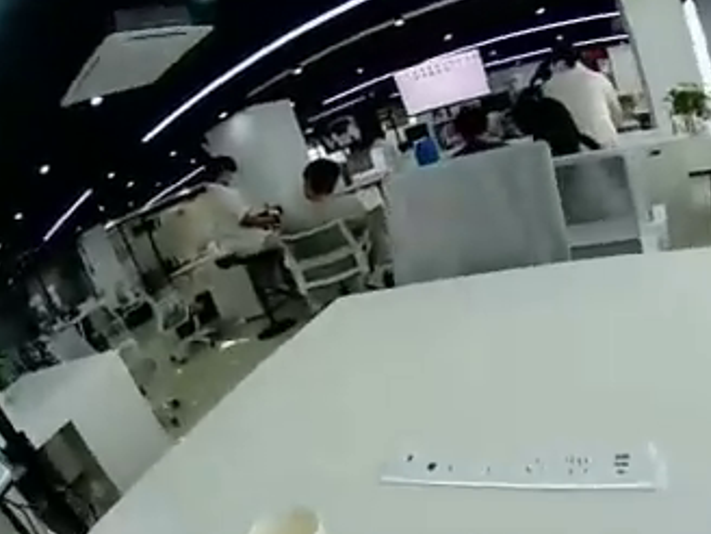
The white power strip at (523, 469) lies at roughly 39.1cm from the camera.
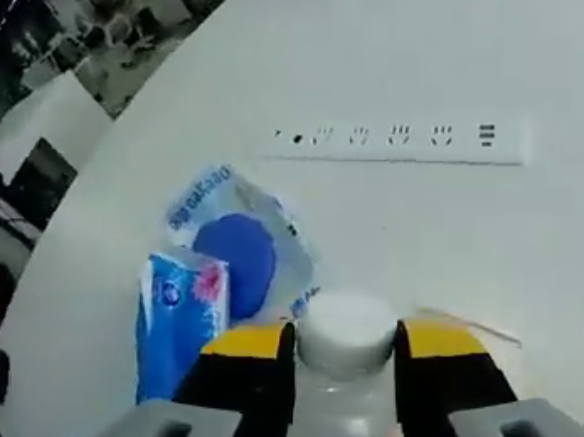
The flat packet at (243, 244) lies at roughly 32.4cm from the camera.
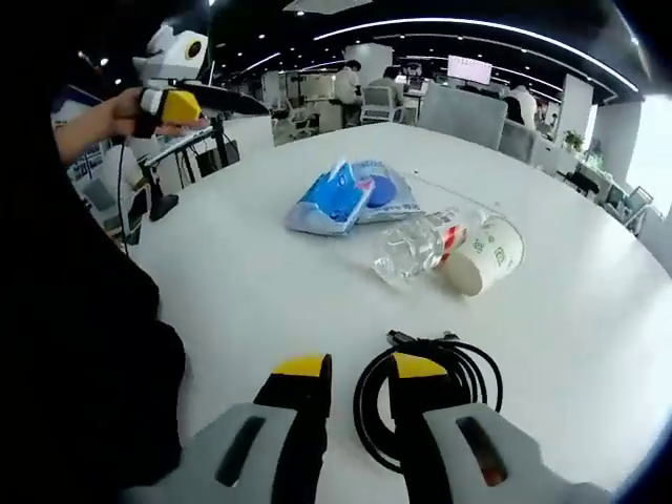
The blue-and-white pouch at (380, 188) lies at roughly 38.2cm from the camera.
